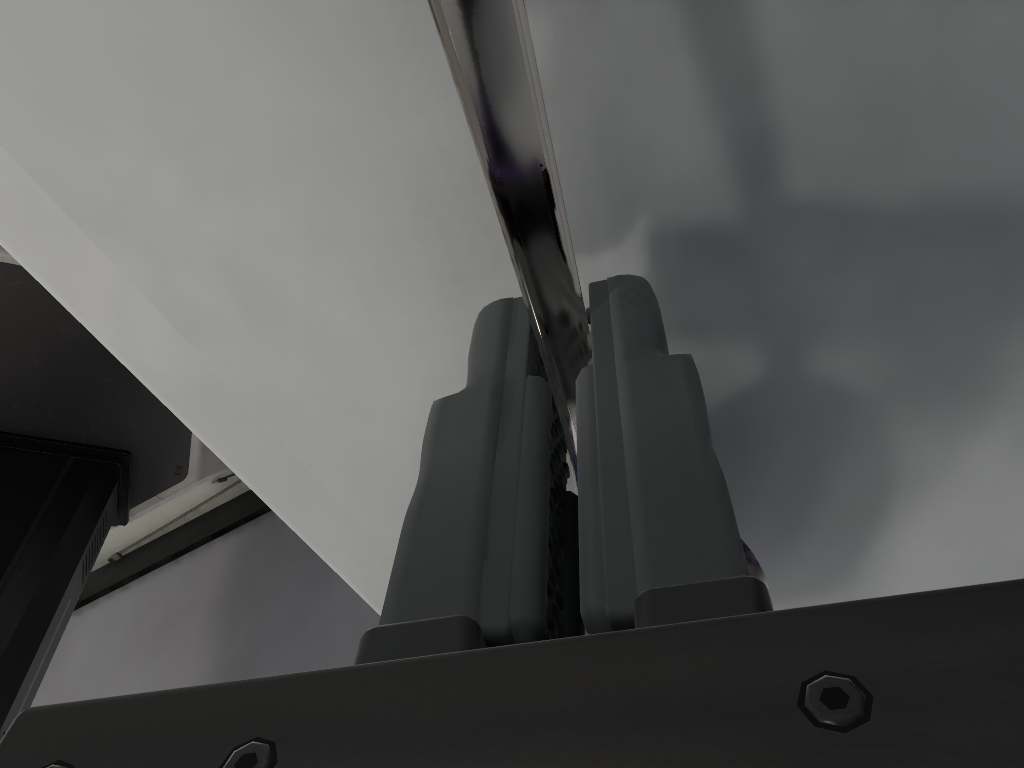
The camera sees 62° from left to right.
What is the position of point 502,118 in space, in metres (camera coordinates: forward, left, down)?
(0.120, 0.001, -0.037)

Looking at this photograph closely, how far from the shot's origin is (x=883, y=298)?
19.5 centimetres

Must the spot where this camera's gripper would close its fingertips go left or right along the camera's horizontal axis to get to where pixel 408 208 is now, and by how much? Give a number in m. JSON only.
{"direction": "left", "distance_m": 0.033}

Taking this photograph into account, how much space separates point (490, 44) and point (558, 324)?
0.139 ft

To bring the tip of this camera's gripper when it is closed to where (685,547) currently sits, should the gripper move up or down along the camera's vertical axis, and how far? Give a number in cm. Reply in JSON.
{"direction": "down", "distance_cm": 2.2}

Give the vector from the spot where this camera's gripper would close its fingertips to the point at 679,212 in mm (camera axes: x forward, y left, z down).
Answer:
(26, -24, -31)

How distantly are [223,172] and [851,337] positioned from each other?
0.473 feet

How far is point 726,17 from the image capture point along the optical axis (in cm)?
15.8

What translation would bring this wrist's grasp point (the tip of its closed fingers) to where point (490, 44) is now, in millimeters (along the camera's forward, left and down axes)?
(-38, 15, -41)

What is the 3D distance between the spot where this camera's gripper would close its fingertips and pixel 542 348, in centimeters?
1.8

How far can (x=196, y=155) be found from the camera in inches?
6.48

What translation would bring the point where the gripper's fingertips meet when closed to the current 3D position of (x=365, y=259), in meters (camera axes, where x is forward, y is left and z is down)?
(0.027, 0.043, -0.021)

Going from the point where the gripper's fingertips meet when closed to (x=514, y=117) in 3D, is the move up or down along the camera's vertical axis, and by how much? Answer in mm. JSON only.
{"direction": "up", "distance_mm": 32}

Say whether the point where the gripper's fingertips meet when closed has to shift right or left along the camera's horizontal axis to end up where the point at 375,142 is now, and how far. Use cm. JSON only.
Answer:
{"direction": "left", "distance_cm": 3.8}

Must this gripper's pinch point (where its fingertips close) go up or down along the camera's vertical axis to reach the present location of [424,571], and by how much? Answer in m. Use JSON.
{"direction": "down", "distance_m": 0.026}

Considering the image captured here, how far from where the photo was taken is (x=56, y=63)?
15.3 cm

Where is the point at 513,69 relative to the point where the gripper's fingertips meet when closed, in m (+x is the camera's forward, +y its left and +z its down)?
(-0.036, 0.011, -0.038)

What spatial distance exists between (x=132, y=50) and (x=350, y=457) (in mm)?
100

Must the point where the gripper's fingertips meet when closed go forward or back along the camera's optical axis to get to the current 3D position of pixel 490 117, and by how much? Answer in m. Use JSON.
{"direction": "back", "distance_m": 0.034}

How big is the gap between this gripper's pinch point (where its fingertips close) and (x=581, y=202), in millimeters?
40
